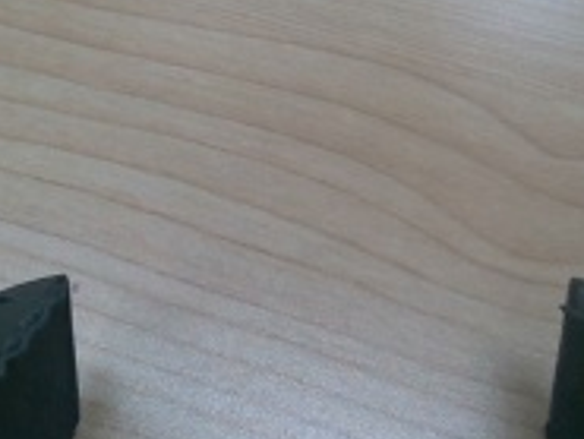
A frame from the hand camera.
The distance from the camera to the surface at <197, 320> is 11.0cm.
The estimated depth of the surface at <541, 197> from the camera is 12.7cm.
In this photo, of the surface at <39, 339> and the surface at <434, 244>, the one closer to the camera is the surface at <39, 339>.
